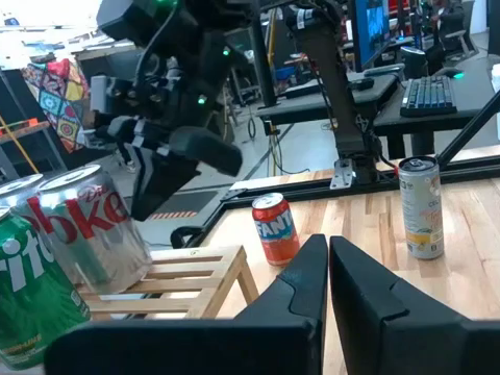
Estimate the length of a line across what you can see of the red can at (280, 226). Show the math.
True size ≈ 6.0 cm
Edge pixels: (259, 234), (293, 223)
Apparent size = √((293 − 259)² + (234 − 223)²) = 36 px
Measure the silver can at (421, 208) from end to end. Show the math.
True size ≈ 16.0 cm
Edge pixels: (417, 156), (425, 258)
Apparent size = √((425 − 417)² + (258 − 156)²) = 102 px
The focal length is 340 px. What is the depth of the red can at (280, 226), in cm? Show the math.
Distance from the camera = focal length × true size ÷ apparent size = 340 × 6.0 ÷ 36 = 56.7 cm
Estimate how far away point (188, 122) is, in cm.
33.6
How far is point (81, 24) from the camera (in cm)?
459.2
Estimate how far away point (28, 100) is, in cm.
418.3
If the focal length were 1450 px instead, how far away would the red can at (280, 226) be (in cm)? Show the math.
Distance from the camera = focal length × true size ÷ apparent size = 1450 × 6.0 ÷ 36 = 241.7 cm
